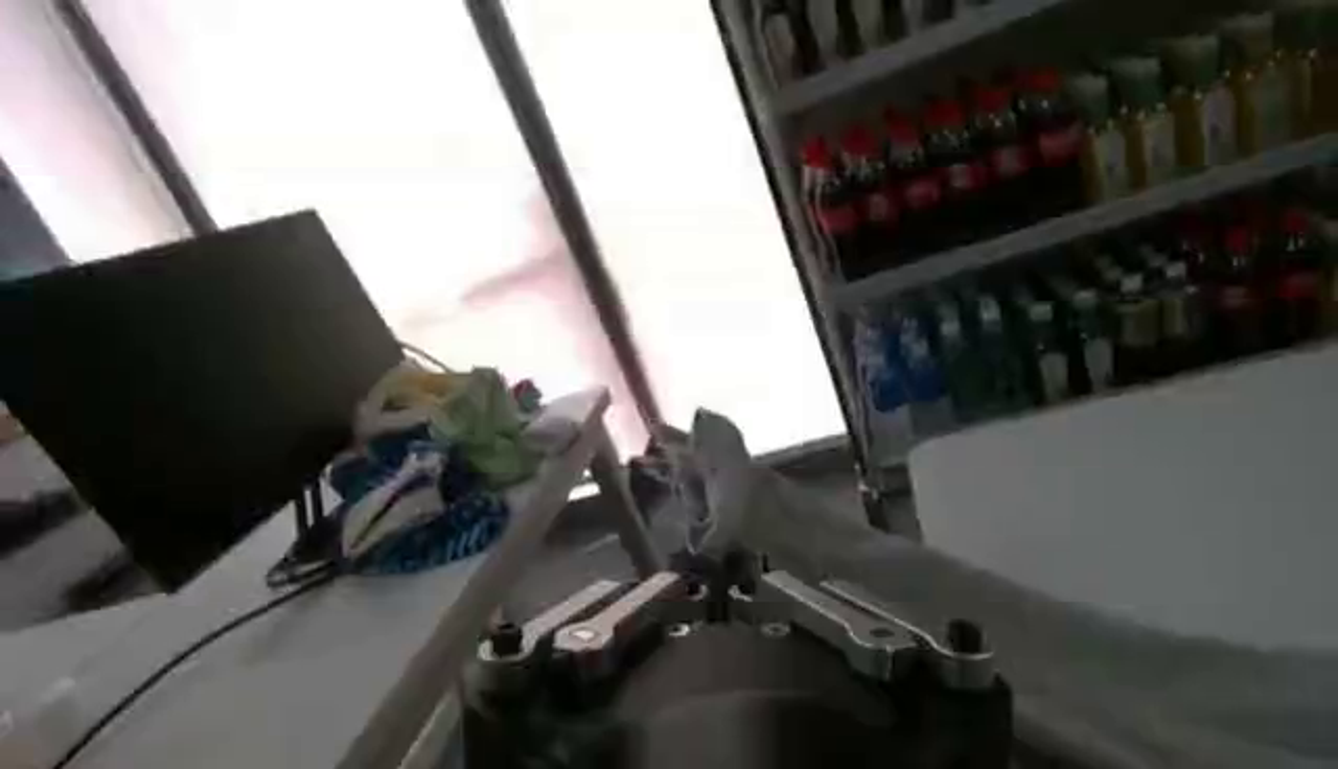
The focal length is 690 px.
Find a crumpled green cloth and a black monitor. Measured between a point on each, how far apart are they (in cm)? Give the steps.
Crumpled green cloth: pixel (471, 421), depth ≈ 87.7 cm
Black monitor: pixel (191, 395), depth ≈ 72.5 cm
Offset in the image plane ≈ 25.7 cm
Depth offset = 87.7 - 72.5 = 15.2 cm
Total distance = √(offset in the image plane² + depth offset²) = √(25.7² + 15.2²) = 29.9 cm
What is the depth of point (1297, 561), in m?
0.336
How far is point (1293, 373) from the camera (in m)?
0.463
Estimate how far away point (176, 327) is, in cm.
73.8
